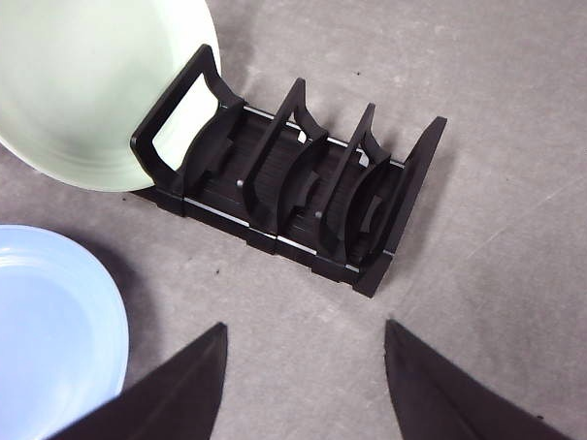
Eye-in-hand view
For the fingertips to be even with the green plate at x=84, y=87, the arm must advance 23 cm.
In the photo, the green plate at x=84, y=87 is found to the left of the gripper.
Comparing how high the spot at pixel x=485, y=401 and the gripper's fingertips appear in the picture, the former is lower.
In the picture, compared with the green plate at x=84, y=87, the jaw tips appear lower.
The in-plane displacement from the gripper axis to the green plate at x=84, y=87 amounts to 16 cm left and 5 cm up.
